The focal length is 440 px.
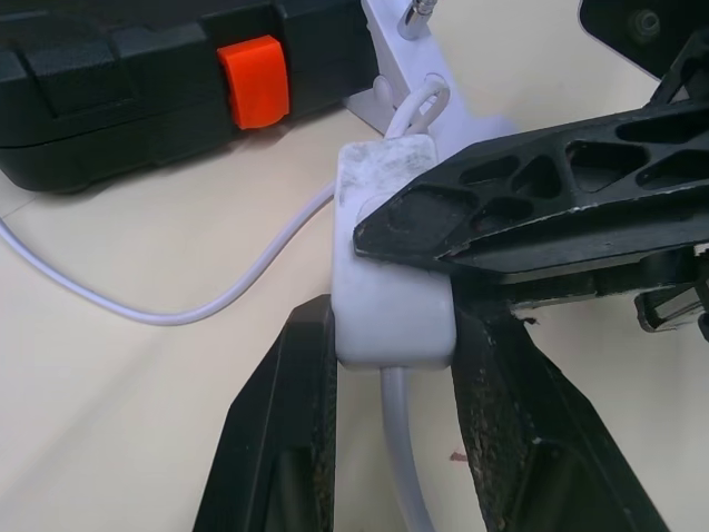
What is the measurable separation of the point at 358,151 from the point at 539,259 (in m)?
0.050

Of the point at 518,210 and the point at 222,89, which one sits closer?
the point at 518,210

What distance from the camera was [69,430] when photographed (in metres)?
0.142

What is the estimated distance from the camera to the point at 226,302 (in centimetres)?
17.4

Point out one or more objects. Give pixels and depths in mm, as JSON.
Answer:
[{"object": "switch", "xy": [389, 266], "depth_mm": 85}]

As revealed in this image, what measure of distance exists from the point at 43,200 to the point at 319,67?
0.481 feet

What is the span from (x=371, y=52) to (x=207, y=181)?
0.357ft

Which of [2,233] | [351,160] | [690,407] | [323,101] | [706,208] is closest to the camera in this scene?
[706,208]

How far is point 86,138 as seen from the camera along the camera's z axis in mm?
178

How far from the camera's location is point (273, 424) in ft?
0.202

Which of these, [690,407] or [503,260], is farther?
[690,407]

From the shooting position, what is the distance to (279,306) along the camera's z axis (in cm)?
17.3

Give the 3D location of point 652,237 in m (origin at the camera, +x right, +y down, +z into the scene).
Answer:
(0.048, -0.005, 0.070)

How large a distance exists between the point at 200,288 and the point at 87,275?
0.158 feet

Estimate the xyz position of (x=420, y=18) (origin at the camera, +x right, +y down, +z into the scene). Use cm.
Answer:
(3.2, -12.2, 21.5)

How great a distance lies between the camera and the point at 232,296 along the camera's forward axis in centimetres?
17.5

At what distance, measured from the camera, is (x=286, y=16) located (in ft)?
0.647

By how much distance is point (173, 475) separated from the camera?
0.135 meters
